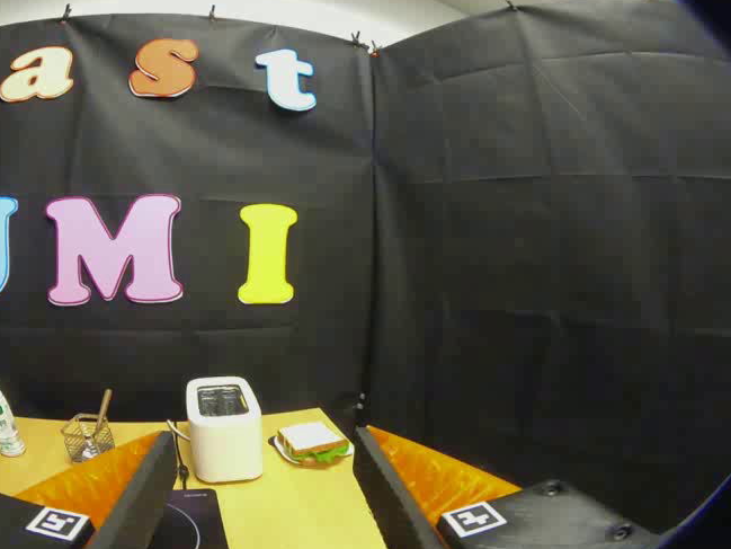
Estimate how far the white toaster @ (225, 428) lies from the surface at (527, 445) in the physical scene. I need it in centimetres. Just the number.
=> 77.3
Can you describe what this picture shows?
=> A two-fingered gripper reaches toward a table with a white toaster and a sandwich on a plate, in front of a black cloth backdrop decorated with colourful letters.
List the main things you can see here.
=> Toaster, sandwich, plate, wire basket, bottle, cooktop, letters, gripper
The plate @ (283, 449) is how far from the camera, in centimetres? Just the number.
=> 65.0
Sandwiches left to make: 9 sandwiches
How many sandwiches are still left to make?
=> There are 9 sandwiches left to make.
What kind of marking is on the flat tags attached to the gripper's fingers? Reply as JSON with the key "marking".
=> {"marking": "black and white square marker pattern"}
